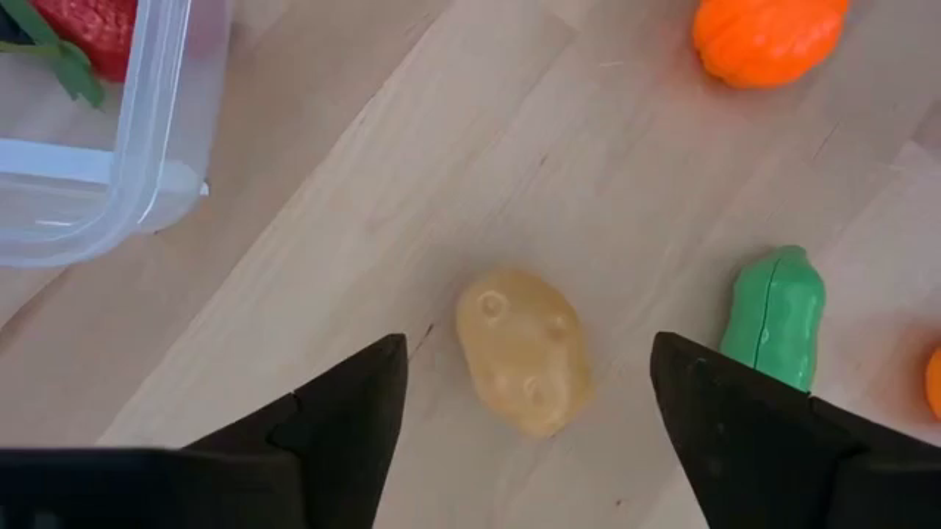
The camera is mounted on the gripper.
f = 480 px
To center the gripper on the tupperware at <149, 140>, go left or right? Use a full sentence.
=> From the hand's current position, the tupperware at <149, 140> is to the left.
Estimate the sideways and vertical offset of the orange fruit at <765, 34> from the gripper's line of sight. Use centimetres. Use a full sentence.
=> Pointing the fingers straight at the orange fruit at <765, 34> calls for a shift of 9.3 centimetres right and 7.7 centimetres up.
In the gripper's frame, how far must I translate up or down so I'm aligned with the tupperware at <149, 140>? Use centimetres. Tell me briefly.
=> You'd move 4.6 centimetres up.
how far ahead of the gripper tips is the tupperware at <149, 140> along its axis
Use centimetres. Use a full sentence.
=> The fingertips would draw level with the tupperware at <149, 140> after a forward move of 2.0 centimetres.
